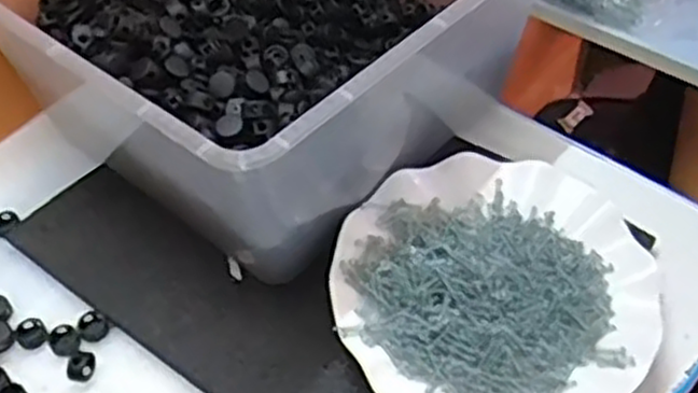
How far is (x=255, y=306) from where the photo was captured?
0.486 meters

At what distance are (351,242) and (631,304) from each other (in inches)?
6.51

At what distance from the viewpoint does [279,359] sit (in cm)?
46.3

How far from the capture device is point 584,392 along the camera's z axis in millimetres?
428

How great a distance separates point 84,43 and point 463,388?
1.018ft

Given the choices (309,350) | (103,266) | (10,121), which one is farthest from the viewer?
(10,121)

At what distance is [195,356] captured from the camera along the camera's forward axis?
47.3 cm

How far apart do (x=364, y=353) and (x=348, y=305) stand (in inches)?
1.17

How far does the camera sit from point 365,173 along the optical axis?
50.7 centimetres

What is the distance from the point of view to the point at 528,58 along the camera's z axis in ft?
5.040

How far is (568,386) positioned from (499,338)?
0.142 ft

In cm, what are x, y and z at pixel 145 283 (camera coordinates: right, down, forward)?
(-12.6, 5.4, 50.9)

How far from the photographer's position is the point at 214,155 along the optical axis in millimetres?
374

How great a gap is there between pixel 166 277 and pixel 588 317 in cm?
25.6

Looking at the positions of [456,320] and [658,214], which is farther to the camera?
[658,214]

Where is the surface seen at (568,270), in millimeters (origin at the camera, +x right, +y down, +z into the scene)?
(129, 44, 473)

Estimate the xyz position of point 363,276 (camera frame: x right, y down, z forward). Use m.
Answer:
(0.008, 0.045, 0.462)

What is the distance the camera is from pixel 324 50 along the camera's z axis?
60.8 centimetres

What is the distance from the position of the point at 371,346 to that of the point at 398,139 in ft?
0.482

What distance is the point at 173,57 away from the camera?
50.5cm

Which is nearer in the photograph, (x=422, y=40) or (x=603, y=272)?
(x=422, y=40)

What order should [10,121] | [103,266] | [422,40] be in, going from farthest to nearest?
[10,121] → [103,266] → [422,40]
